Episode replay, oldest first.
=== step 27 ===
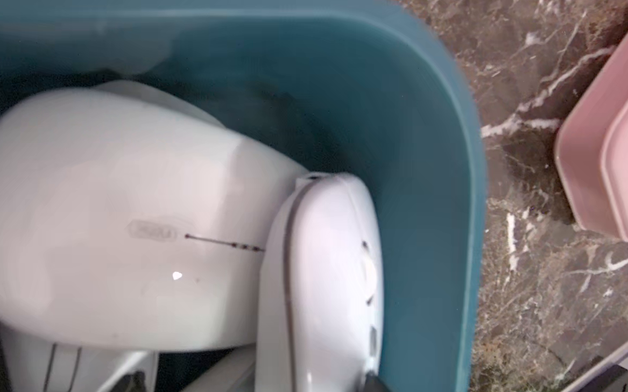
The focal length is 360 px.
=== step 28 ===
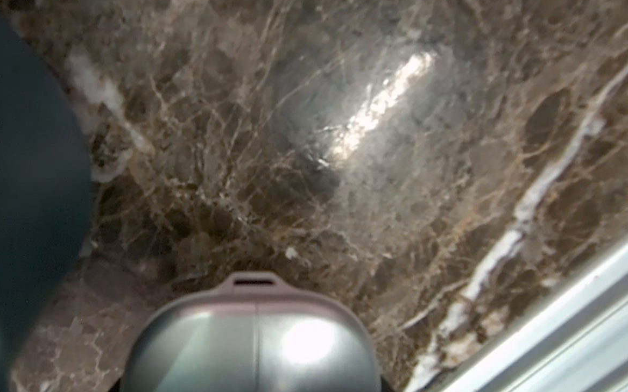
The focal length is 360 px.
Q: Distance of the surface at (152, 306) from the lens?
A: Close to 10.4 cm.
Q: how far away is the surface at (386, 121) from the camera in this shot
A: Depth: 9.9 cm.
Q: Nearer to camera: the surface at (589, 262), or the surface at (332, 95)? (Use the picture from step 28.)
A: The surface at (332, 95) is nearer the lens.
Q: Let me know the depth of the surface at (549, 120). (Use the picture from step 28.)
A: It's roughly 10.8 cm from the lens.
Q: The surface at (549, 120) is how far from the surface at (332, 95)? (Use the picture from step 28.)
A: Looks like 5.9 cm.
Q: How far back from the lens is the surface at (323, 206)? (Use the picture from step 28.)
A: 10.4 cm from the camera.
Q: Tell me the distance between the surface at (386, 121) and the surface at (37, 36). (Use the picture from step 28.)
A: About 8.7 cm apart.
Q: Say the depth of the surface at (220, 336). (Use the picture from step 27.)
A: It's about 8.9 cm away.
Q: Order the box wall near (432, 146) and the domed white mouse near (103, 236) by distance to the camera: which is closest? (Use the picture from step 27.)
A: It's the domed white mouse.
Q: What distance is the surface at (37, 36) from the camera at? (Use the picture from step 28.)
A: The depth is 7.3 cm.
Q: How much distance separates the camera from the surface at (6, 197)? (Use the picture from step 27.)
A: The surface at (6, 197) sits about 6.4 cm away.
